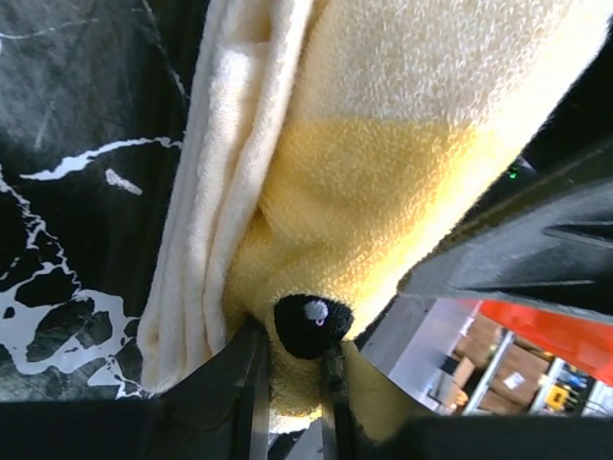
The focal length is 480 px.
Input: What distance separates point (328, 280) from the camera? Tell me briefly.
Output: Estimated at 10.6 centimetres.
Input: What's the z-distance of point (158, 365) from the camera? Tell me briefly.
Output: Approximately 12.6 centimetres.
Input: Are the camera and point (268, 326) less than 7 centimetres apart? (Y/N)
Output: N
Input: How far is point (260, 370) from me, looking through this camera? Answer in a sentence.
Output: It's roughly 10.0 centimetres from the lens.
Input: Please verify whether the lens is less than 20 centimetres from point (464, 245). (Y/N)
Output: Y
